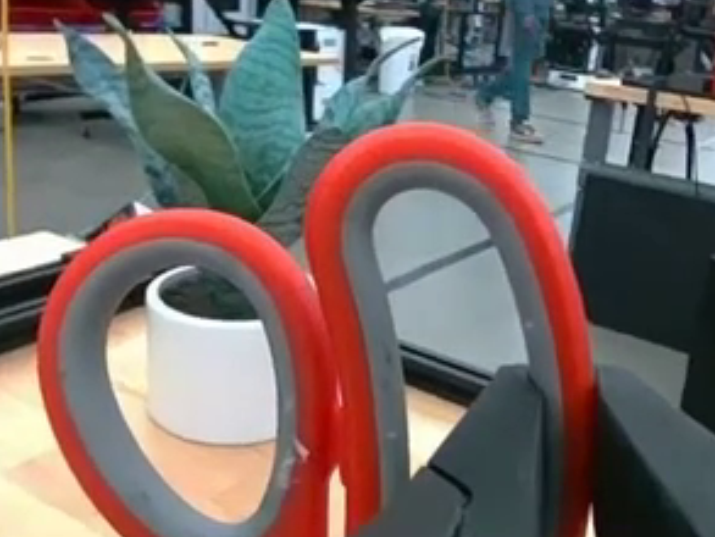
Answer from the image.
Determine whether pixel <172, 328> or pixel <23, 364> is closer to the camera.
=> Pixel <172, 328>.
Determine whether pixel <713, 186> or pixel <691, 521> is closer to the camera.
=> Pixel <691, 521>.
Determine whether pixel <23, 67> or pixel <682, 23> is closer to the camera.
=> Pixel <23, 67>.
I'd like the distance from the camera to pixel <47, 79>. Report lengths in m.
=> Roughly 2.21 m.
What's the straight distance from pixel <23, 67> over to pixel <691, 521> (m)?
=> Roughly 2.28 m.
